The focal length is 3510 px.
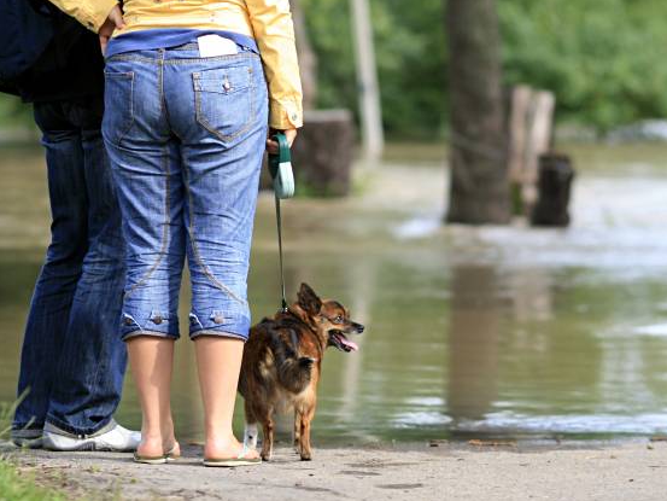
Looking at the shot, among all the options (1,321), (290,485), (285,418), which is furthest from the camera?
(1,321)

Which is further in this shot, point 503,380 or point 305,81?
point 305,81

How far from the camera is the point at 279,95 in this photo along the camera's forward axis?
37.2ft

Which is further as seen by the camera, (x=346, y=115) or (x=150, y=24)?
(x=346, y=115)

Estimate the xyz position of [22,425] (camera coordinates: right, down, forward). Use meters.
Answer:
(-1.13, 0.64, 12.77)

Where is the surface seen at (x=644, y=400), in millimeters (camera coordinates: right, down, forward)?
(1447, 695, 16330)

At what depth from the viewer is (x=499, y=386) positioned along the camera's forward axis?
16.9 metres

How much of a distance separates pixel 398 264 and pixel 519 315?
550 cm

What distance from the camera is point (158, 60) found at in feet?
36.0

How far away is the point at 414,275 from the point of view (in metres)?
26.0

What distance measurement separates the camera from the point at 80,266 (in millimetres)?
12609

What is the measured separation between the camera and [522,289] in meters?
24.5

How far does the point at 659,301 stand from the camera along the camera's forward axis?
23.3m

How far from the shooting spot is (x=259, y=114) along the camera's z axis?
36.8 ft

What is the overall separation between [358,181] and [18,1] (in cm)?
3198

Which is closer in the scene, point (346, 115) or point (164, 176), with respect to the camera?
point (164, 176)

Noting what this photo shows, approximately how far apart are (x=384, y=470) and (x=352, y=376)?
229 inches

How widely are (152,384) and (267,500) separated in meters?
1.30

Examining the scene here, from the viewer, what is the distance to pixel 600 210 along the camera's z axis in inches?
1519

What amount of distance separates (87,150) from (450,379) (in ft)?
17.7

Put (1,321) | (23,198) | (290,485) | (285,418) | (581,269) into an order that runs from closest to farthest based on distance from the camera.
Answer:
(290,485)
(285,418)
(1,321)
(581,269)
(23,198)

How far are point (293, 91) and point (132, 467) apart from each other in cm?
132

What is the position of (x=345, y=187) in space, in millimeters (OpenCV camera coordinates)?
(140, -727, 40718)
